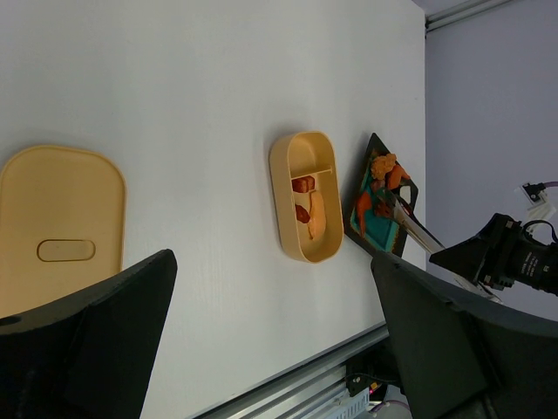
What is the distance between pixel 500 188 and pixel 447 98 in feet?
0.85

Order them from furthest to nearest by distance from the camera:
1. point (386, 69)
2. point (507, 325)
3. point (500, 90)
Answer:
1. point (500, 90)
2. point (386, 69)
3. point (507, 325)

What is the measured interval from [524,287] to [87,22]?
3.027 feet

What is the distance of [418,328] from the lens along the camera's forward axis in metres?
0.10

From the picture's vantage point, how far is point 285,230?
0.48m

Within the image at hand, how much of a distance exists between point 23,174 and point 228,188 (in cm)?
21.3

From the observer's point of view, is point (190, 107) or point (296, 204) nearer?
point (190, 107)

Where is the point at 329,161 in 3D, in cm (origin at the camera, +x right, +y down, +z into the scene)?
(7.5, -7.9, 52.3)

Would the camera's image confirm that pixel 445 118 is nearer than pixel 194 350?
No

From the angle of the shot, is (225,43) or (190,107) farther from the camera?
(225,43)

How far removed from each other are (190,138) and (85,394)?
13.72 inches

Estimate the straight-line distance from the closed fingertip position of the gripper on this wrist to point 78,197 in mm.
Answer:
251

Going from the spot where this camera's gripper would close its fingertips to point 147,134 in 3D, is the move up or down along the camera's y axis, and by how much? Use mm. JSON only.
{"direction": "up", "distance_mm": 103}

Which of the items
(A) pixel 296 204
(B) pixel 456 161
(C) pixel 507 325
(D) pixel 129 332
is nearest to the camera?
(C) pixel 507 325

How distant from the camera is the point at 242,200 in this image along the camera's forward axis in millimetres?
451

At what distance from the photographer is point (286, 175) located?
1.493 feet

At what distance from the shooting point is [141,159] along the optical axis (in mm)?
359

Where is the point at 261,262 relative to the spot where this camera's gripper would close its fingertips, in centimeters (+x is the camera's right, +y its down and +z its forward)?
(-2.5, 5.0, 32.6)

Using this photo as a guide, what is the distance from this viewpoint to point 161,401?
1.245ft

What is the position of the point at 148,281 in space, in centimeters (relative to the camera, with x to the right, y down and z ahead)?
(-4.5, 2.4, 11.7)

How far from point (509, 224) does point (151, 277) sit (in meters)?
0.48

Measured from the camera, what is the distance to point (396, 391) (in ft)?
2.42

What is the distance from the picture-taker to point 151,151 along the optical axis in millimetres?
366

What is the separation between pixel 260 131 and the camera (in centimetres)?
46.8

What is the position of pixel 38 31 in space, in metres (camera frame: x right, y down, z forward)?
(-0.212, -0.159, 0.296)

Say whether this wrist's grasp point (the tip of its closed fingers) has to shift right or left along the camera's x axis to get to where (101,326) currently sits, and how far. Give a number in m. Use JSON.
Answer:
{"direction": "left", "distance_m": 0.044}

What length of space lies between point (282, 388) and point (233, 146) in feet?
1.19
